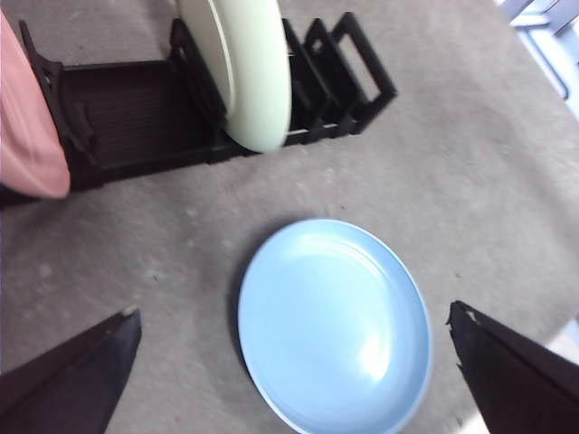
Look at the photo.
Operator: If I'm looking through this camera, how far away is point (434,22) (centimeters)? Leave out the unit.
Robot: 72.0
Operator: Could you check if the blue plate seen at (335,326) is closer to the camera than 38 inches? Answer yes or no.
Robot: Yes
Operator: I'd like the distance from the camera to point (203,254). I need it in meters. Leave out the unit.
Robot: 0.372
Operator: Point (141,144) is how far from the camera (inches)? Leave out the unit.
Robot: 15.1
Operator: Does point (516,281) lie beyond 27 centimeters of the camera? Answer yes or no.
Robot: Yes
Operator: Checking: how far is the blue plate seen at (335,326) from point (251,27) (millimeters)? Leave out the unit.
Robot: 267
